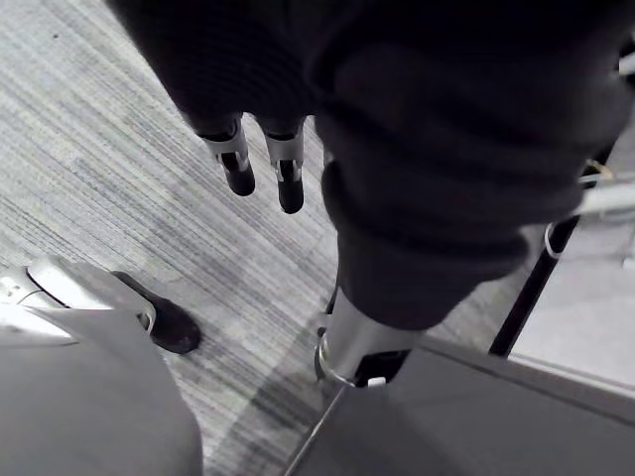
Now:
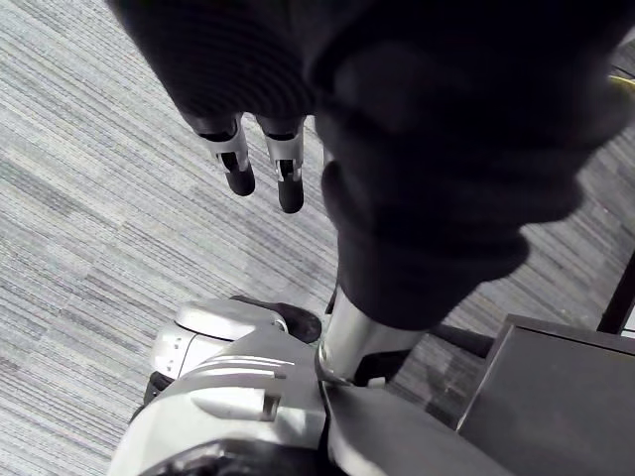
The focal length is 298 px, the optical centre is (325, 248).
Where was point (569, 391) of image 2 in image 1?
[404, 396]
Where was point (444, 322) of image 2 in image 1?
hidden
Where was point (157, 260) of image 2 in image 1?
[21, 234]
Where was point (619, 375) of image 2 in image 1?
[443, 381]
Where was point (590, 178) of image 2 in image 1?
hidden
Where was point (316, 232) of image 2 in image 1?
[216, 226]
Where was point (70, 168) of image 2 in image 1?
out of view
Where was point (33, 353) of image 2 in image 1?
out of view
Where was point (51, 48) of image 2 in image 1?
out of view
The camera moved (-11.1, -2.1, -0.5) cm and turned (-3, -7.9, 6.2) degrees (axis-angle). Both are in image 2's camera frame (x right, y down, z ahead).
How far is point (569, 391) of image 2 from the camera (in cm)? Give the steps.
In image 1: (404, 396)
Lens distortion: small
Without the rotation = (404, 396) rotated by (3, 7.9, -6.2) degrees = (463, 372)
Parallax in x = 463 - 569 = -106 px
Pixels from centre = 463 - 325 = 138 px
Depth = (focal length * move right - pixels from centre * move ahead) / parallax = (298 * (-11.1) - 138 * (-0.5)) / (-106) = (-3307.8 - (-69)) / (-106) = -3238.8 / (-106) = 30.6 cm
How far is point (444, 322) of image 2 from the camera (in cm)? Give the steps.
In image 1: hidden, so can't triangulate
Depth: about 65.2 cm
